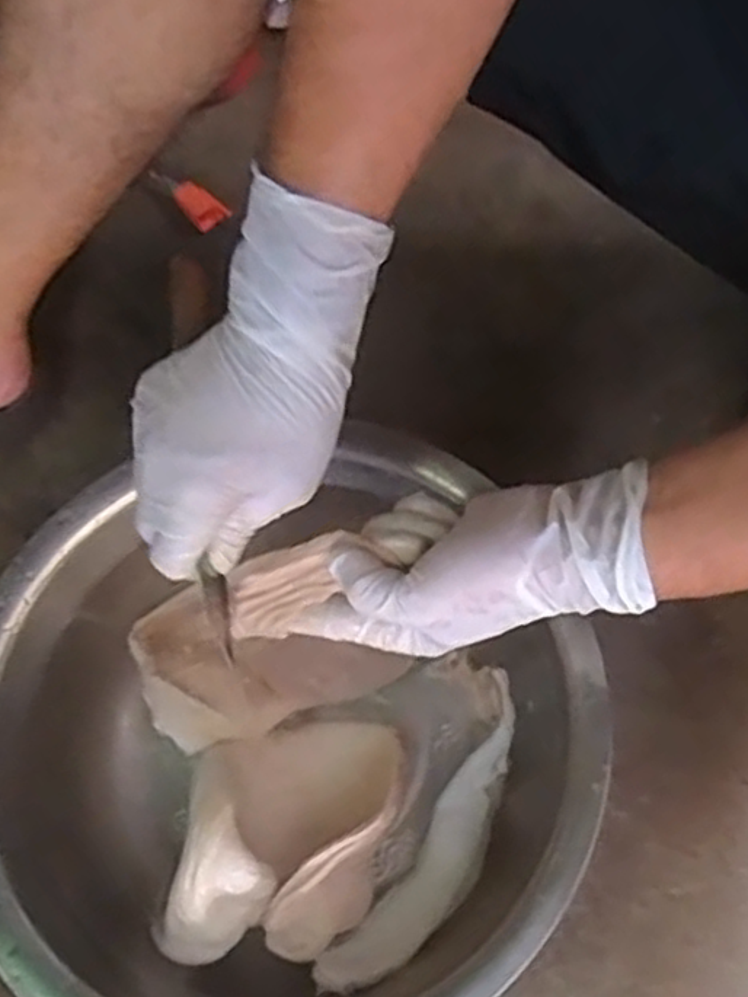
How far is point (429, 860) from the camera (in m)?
0.498
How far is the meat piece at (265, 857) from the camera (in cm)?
50.0
